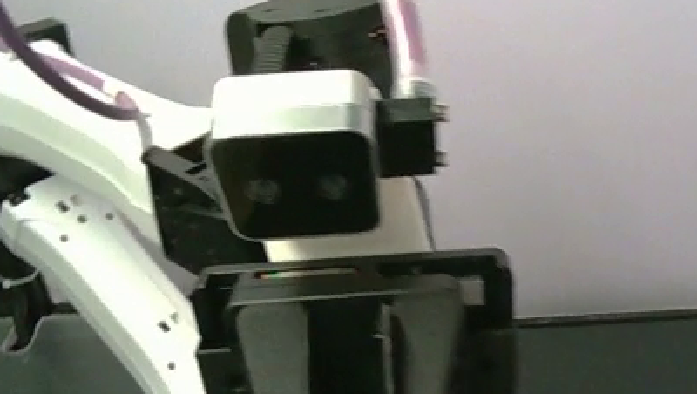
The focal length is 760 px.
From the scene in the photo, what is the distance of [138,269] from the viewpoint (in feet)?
1.687

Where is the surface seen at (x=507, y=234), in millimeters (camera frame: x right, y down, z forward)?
(175, 41, 813)

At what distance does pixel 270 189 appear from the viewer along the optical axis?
0.652 feet

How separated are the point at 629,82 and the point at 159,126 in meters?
0.501

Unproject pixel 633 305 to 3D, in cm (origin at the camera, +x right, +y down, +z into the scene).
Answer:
(34.2, 12.9, 86.6)

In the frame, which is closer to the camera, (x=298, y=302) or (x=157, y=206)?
(x=298, y=302)

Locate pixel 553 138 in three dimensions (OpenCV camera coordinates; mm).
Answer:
(208, -58, 758)

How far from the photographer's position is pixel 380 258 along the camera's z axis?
0.239 meters

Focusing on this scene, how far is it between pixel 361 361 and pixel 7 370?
63.0 cm

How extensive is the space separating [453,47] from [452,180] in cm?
13.8

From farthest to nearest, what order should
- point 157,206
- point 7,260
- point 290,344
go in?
point 7,260
point 157,206
point 290,344

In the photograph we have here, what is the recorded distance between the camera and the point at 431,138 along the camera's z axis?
206mm

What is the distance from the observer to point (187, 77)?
71.9cm

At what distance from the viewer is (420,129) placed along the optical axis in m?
0.204

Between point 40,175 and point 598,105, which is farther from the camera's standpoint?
point 598,105

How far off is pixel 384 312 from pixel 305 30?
10.7 centimetres

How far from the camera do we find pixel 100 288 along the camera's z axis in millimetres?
502

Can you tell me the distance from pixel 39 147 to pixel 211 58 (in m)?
0.275

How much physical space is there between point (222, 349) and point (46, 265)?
0.328 metres

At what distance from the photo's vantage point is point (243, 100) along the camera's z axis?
203 mm

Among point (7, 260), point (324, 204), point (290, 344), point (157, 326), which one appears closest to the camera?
point (324, 204)

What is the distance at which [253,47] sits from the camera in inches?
11.10
